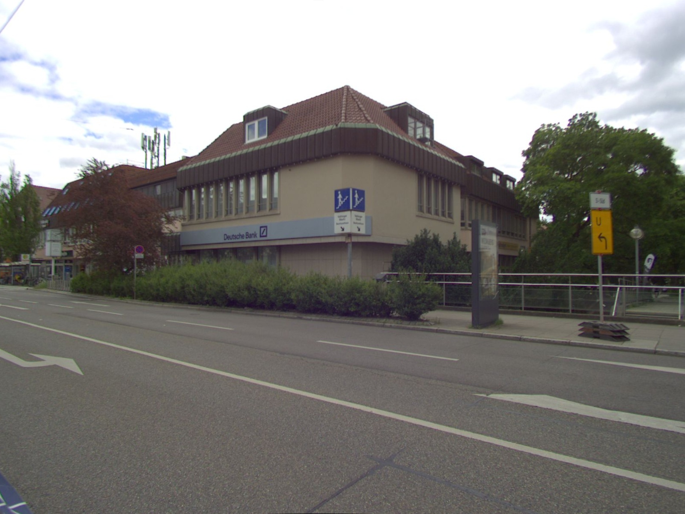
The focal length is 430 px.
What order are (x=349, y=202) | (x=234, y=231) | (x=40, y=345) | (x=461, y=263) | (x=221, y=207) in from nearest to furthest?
(x=40, y=345)
(x=349, y=202)
(x=461, y=263)
(x=234, y=231)
(x=221, y=207)

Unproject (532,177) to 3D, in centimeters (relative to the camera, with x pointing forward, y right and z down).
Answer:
(3360, 1454, -594)

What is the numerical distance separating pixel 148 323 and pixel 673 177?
119 feet

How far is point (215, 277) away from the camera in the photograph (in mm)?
16539

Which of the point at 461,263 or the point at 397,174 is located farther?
the point at 397,174

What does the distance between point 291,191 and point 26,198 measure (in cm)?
4103

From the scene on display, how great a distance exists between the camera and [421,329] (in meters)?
10.6

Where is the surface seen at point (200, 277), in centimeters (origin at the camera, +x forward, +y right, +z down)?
(1700, -574, 82)

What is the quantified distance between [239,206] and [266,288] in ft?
41.1

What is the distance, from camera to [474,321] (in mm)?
12037

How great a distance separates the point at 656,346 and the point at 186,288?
620 inches

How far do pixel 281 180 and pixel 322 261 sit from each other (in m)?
4.88

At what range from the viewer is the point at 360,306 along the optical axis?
12.7m

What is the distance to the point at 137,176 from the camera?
4685cm

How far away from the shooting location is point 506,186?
132 ft

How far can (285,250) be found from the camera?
2390 centimetres

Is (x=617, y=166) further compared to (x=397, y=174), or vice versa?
(x=617, y=166)

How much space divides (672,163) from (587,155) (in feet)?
17.2

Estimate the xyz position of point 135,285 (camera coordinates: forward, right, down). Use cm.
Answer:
(2102, -1043, 139)

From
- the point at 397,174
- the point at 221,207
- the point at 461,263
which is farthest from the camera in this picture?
the point at 221,207

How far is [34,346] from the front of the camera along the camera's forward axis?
7.81m

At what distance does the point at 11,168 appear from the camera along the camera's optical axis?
46476mm

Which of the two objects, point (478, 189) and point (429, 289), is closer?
point (429, 289)
